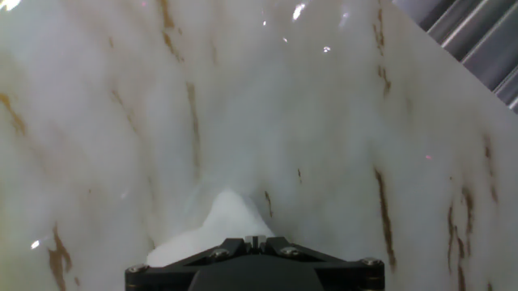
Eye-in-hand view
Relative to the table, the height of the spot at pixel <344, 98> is 0.0cm.
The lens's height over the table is 31.0cm.
